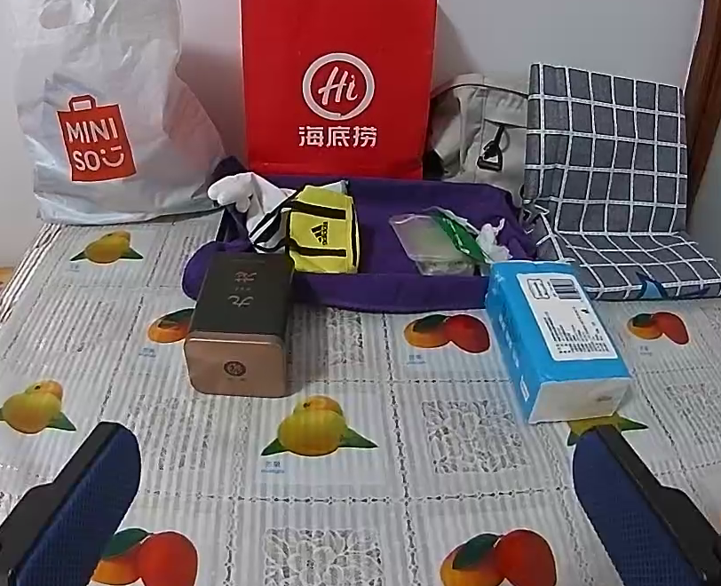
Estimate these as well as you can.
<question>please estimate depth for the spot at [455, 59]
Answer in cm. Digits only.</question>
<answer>72.8</answer>
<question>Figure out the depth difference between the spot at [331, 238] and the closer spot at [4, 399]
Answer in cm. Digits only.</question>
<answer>16.3</answer>
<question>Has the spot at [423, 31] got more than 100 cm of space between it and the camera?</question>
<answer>No</answer>
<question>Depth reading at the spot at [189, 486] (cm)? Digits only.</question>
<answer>37.3</answer>
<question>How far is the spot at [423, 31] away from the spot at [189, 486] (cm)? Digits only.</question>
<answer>53.8</answer>
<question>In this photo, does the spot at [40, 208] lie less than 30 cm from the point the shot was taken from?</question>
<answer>No</answer>
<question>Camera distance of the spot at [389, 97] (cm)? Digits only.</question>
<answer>63.2</answer>
